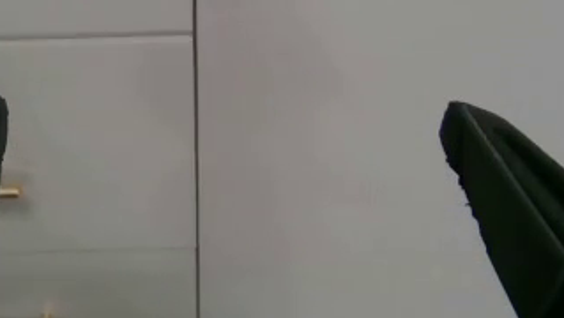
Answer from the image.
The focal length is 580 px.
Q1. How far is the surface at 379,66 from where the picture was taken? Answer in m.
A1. 0.377m

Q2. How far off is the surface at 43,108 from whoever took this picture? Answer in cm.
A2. 35.8cm

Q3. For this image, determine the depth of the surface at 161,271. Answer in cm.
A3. 52.2cm

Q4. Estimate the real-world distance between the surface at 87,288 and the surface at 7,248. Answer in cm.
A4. 9.3cm

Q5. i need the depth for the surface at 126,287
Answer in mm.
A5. 535mm

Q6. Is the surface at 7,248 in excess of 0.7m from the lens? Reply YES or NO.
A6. NO

